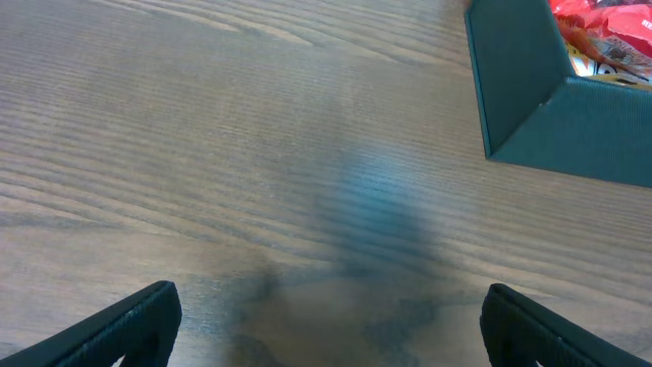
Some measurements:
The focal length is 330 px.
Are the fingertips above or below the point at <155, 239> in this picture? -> below
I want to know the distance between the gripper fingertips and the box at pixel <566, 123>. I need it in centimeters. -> 18.8 centimeters
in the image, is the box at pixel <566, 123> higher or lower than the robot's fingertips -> higher
